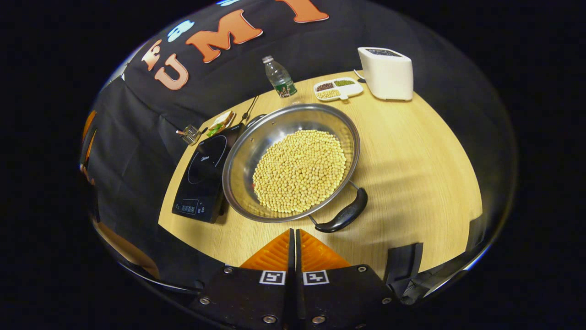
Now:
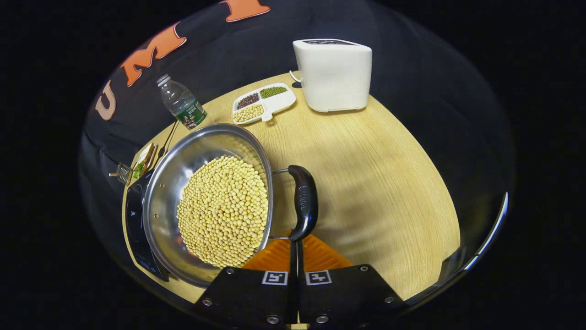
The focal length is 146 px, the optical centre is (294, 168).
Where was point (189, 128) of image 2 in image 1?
[283, 96]
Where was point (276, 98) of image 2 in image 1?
[347, 87]
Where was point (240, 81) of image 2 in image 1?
[314, 72]
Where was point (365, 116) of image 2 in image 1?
[412, 106]
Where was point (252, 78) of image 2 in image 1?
[324, 70]
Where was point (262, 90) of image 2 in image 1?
[335, 81]
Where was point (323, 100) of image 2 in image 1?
[382, 91]
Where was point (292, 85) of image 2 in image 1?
[358, 80]
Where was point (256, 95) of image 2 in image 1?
[331, 84]
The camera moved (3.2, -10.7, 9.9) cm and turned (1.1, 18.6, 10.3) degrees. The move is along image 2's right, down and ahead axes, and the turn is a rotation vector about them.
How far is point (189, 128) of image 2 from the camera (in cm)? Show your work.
Match in image 1: (283, 96)
Lens distortion: too large to triangulate
Estimated depth ~ 24.1 cm
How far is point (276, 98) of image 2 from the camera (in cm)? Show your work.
Match in image 1: (347, 87)
Lens distortion: too large to triangulate
Estimated depth ~ 29.2 cm
